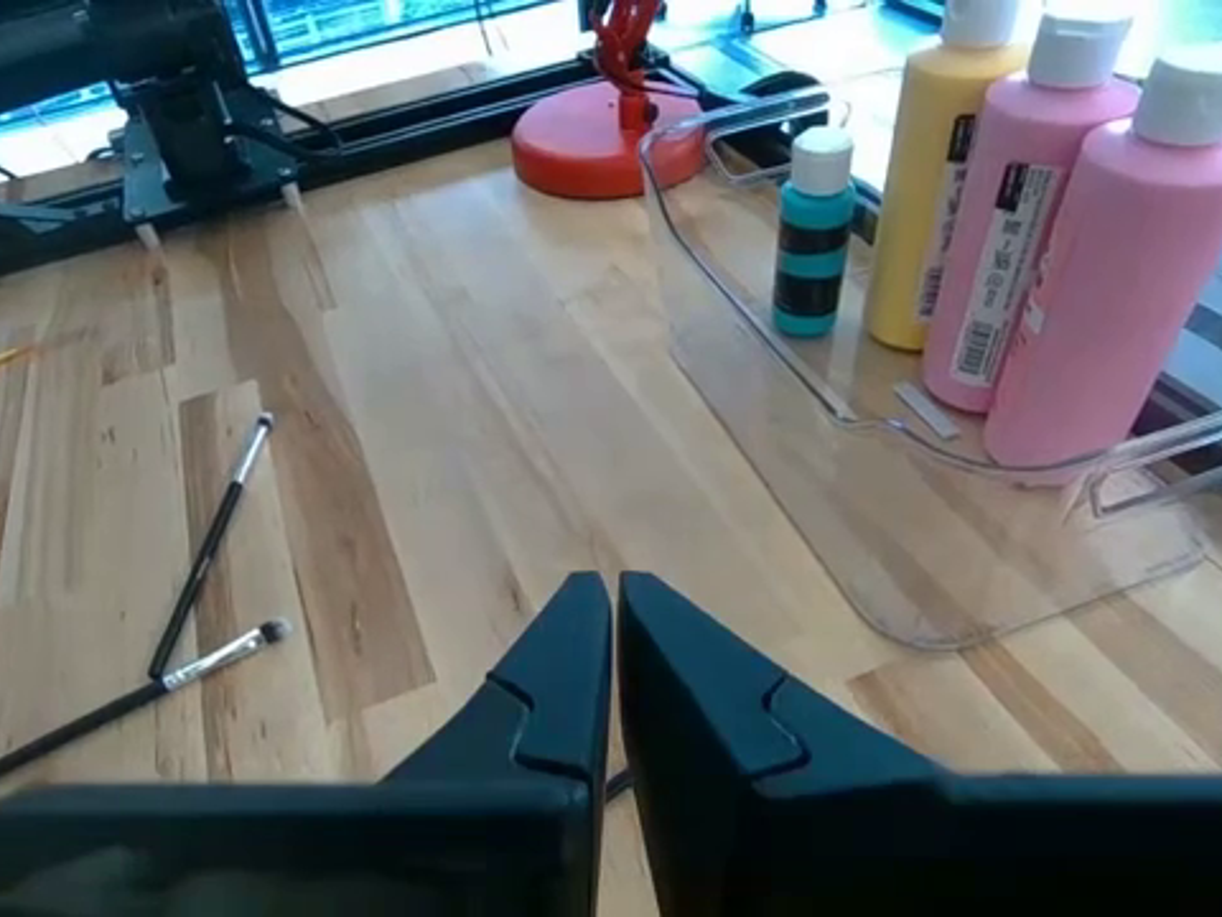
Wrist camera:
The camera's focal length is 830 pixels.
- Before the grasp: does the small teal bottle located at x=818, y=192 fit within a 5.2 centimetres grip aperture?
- Yes.
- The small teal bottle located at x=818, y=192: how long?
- My estimate is 10.4 centimetres.
